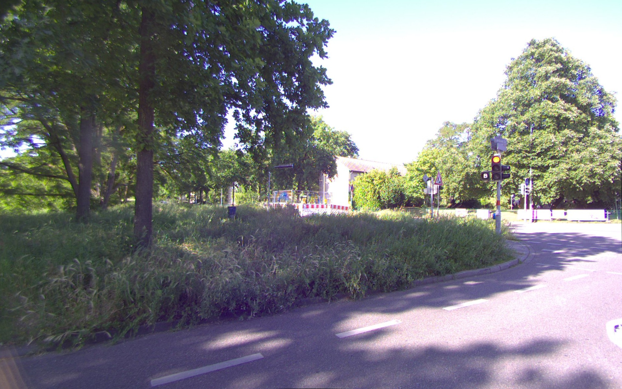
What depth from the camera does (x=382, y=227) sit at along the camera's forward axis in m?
8.81

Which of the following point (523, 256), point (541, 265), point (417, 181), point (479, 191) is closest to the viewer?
point (541, 265)

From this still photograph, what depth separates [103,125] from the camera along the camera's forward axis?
7.76m

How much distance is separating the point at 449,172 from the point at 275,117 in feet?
98.5

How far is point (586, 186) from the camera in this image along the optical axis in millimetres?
26853

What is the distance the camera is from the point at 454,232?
7.84 m

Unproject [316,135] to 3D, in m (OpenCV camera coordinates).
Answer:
(0.34, -6.02, 32.25)

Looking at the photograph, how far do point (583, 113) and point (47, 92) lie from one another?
36634 millimetres

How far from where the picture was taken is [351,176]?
58803mm

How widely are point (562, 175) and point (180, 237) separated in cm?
2944

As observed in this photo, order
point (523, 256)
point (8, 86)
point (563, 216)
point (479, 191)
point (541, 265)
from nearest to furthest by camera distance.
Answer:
point (8, 86)
point (541, 265)
point (523, 256)
point (563, 216)
point (479, 191)

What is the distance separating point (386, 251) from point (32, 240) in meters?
6.21

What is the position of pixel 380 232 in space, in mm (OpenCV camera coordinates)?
(1698, 881, 8108)

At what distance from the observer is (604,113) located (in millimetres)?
28154

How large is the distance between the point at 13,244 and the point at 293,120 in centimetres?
499

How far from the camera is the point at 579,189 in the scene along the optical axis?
2685 centimetres

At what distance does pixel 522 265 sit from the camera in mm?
7742

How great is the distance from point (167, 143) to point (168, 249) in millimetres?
28105

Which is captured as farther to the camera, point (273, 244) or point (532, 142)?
point (532, 142)

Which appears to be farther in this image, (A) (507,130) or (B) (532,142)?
(A) (507,130)

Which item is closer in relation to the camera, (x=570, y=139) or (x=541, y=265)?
(x=541, y=265)

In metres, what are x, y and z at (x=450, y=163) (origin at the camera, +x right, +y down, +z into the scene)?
(14.43, -3.40, 33.68)

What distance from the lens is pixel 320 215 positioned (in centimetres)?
1016
